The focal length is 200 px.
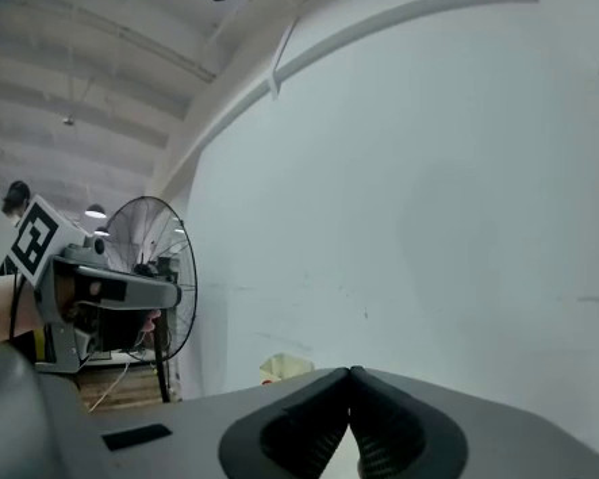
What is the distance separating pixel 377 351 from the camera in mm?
402

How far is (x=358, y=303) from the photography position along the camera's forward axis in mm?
466

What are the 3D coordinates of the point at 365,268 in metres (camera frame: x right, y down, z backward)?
(0.160, 0.070, -0.476)

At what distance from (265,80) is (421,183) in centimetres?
118.7

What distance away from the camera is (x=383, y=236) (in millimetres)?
464

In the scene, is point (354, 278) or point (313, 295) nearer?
point (354, 278)

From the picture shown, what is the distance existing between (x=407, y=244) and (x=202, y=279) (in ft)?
3.723

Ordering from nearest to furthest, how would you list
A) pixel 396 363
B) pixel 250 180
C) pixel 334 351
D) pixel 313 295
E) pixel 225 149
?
pixel 396 363 < pixel 334 351 < pixel 313 295 < pixel 250 180 < pixel 225 149

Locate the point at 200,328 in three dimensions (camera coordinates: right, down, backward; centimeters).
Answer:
(-58.3, 48.6, -109.7)

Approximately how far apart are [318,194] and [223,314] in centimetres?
69.5

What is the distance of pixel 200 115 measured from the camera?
7.035 feet

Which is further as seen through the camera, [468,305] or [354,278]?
[354,278]

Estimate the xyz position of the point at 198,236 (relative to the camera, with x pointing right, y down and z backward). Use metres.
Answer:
(-0.680, -0.031, -1.364)

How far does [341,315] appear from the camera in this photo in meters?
0.493

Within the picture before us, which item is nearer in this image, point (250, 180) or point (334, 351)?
point (334, 351)

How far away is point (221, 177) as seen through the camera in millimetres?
1299

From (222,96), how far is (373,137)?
1873 mm

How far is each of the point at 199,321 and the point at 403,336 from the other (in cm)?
113.6

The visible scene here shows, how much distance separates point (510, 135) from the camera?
0.954ft

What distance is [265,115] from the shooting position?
3.608 ft

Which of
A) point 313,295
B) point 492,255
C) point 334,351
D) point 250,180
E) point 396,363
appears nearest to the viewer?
point 492,255

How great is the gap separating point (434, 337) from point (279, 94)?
1332mm

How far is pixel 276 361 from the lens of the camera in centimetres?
55.3
